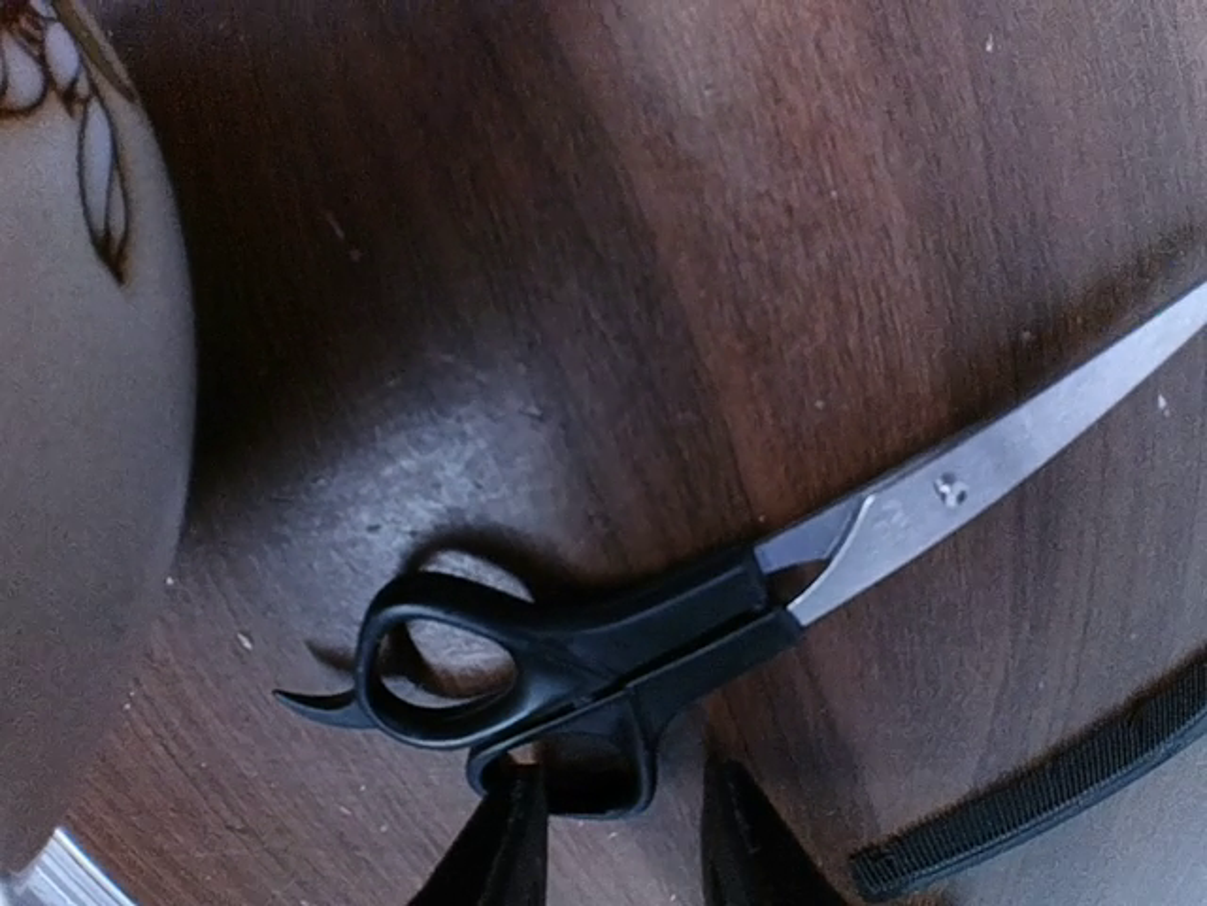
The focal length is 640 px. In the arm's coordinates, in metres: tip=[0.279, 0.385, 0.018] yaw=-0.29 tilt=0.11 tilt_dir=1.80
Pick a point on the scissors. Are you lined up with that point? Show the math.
Scissors: pixel (610, 669)
Spot straight below the gripper: (624, 783)
Gap right in the picture ≈ -0.002 m
Gap up in the picture ≈ 0.025 m
Picture right, in the arm's axes = (cos(yaw), sin(yaw)) = (cos(-0.29), sin(-0.29)) = (0.958, -0.286)
Picture up, in the arm's axes = (-sin(yaw), cos(yaw)) = (0.286, 0.958)
Move = gap right * picture right + gap up * picture up = -0.002 * (0.958, -0.286) + 0.025 * (0.286, 0.958) = (0.005, 0.025) m
Goal = tip + move = (0.279, 0.385) + (0.005, 0.025) = (0.284, 0.410) m
Distance to move = sqrt(0.005^2 + 0.025^2) = 0.025 m
Lined up (within 0.02 m)? 0.025 >= 0.02, so no
